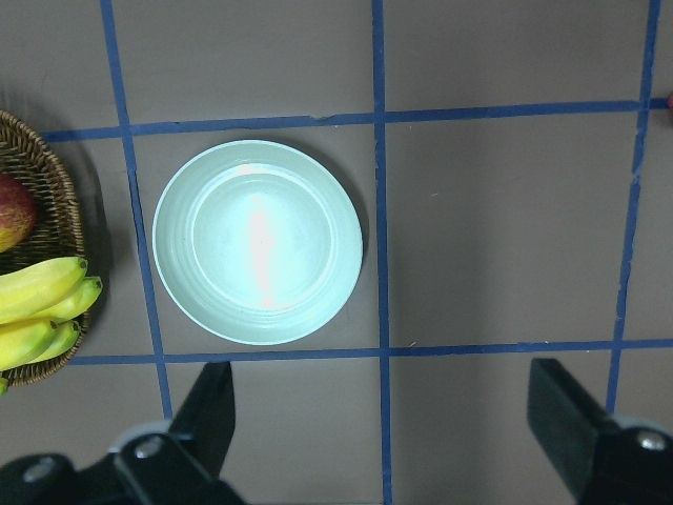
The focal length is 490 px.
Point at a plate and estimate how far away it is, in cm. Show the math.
Location: (258, 236)
Edge pixels: (153, 242), (362, 242)
Size in pixels = 362 - 153 = 209 px
True size ≈ 19.7 cm
Distance = focal length · true size / size in pixels = 490 · 19.7 / 209 = 46.2 cm
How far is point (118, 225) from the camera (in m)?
0.485
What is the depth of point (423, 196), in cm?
47.0
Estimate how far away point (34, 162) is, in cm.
45.6
